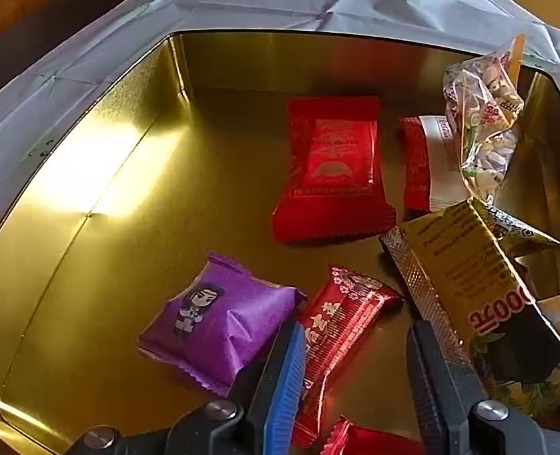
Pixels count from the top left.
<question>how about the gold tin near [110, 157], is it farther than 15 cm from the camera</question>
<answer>yep</answer>
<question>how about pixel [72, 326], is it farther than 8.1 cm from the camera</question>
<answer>yep</answer>
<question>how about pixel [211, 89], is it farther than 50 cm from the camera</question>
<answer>nope</answer>
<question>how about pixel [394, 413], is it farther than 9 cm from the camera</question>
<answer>yep</answer>
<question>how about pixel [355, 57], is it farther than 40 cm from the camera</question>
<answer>nope</answer>
